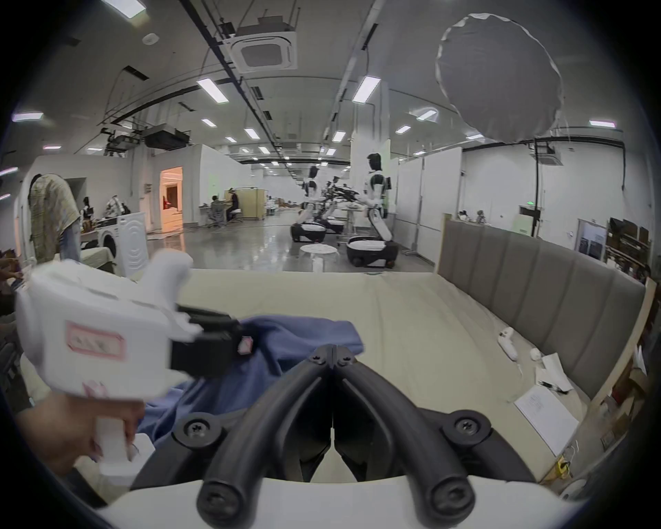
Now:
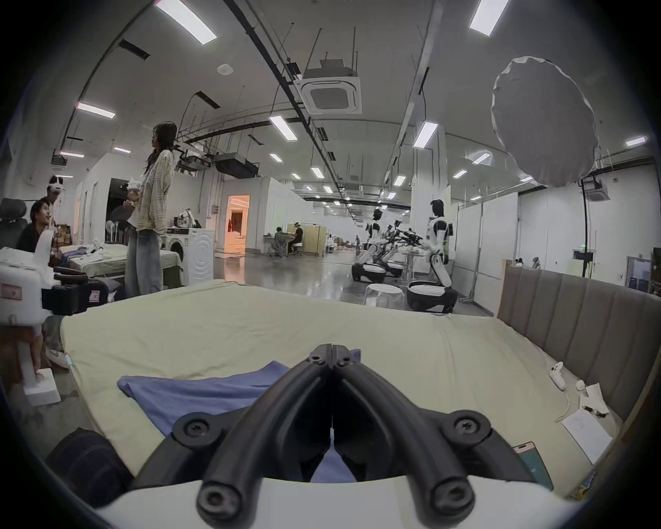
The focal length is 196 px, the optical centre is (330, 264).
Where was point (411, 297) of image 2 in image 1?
[351, 253]
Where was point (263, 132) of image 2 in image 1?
[194, 98]
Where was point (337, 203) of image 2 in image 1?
[275, 163]
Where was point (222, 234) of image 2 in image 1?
[157, 213]
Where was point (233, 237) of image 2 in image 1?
[170, 214]
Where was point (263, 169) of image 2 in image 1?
[195, 137]
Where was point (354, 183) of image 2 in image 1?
[292, 141]
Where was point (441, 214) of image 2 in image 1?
[378, 168]
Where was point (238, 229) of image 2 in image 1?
[174, 205]
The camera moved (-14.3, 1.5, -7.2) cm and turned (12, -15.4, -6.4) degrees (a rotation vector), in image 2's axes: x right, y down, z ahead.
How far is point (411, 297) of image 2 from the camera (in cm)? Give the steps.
Same point in image 1: (351, 253)
Lens distortion: small
Corrected for the turn = (351, 253) rotated by (-12, 15.4, 6.4) degrees = (407, 301)
Shift in x = 407 - 411 = -4 px, too small to triangulate
Depth ≈ 254.1 cm
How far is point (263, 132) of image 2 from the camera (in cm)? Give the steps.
Same point in image 1: (194, 98)
Lens distortion: too large to triangulate
Depth ≈ 686.4 cm
